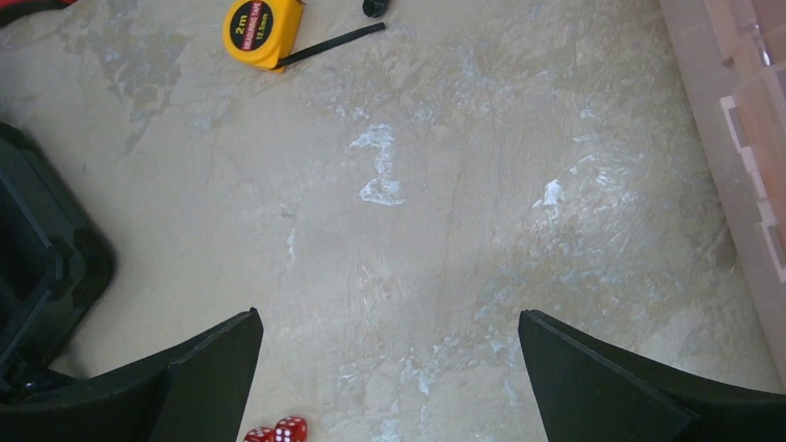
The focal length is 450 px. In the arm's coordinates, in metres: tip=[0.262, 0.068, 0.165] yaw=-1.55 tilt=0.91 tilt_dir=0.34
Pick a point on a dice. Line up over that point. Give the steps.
Dice: at (292, 424)
Spot straight below the gripper: (480, 288)
Error right in the image: about -0.135 m
Error up in the image: about -0.099 m
Image right, in the arm's axes = (cos(yaw), sin(yaw)) = (cos(-1.55), sin(-1.55)) = (0.021, -1.000)
Image up, in the arm's axes = (-sin(yaw), cos(yaw)) = (1.000, 0.021)
Move = error right * image right + error up * image up = -0.135 * (0.021, -1.000) + (-0.099) * (1.000, 0.021) = (-0.102, 0.133) m
New position = tip + move = (0.262, 0.068) + (-0.102, 0.133) = (0.160, 0.201) m
Distance to move = sqrt((-0.102)^2 + 0.133^2) = 0.168 m
Lined up already (within 0.02 m)? 0.168 >= 0.02, so no
